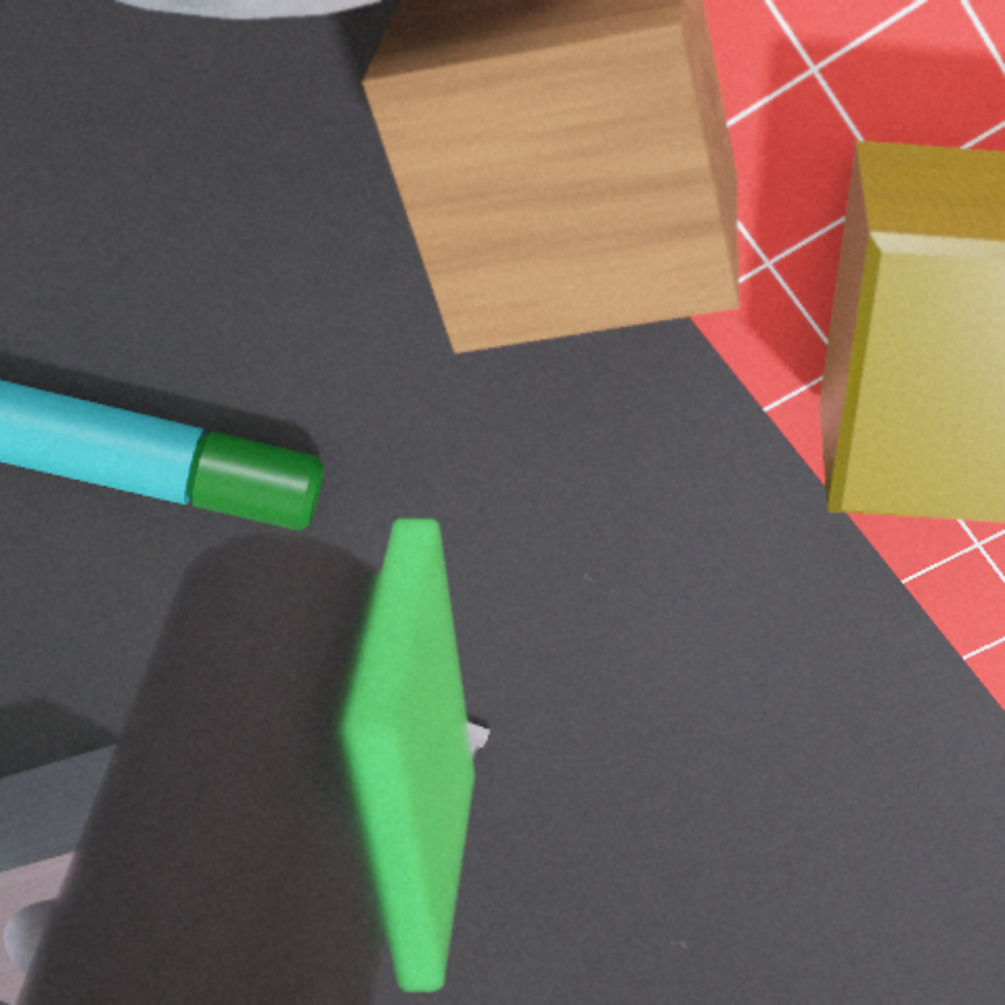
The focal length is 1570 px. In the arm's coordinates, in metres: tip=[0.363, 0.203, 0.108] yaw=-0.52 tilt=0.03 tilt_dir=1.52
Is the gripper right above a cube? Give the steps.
Cube: pixel (560, 162)
Spot straight below the gripper: (813, 70)
Error right in the image: about -0.023 m
Error up in the image: about 0.003 m
Image right, in the arm's axes = (cos(yaw), sin(yaw)) = (cos(-0.52), sin(-0.52)) = (0.868, -0.497)
Image up, in the arm's axes = (-sin(yaw), cos(yaw)) = (0.497, 0.868)
Move = error right * image right + error up * image up = -0.023 * (0.868, -0.497) + 0.003 * (0.497, 0.868) = (-0.018, 0.014) m
Goal = tip + move = (0.363, 0.203) + (-0.018, 0.014) = (0.345, 0.217) m
Distance to move = sqrt((-0.018)^2 + 0.014^2) = 0.023 m
Lined up (within 0.02 m)? 0.023 >= 0.02, so no
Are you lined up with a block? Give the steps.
Block: pixel (985, 333)
Spot straight below the gripper: (813, 70)
Error right in the image: about 0.017 m
Error up in the image: about -0.018 m
Image right, in the arm's axes = (cos(yaw), sin(yaw)) = (cos(-0.52), sin(-0.52)) = (0.868, -0.497)
Image up, in the arm's axes = (-sin(yaw), cos(yaw)) = (0.497, 0.868)
Move = error right * image right + error up * image up = 0.017 * (0.868, -0.497) + (-0.018) * (0.497, 0.868) = (0.006, -0.024) m
Goal = tip + move = (0.363, 0.203) + (0.006, -0.024) = (0.369, 0.179) m
Distance to move = sqrt(0.006^2 + (-0.024)^2) = 0.025 m
Lined up (within 0.02 m)? 0.025 >= 0.02, so no
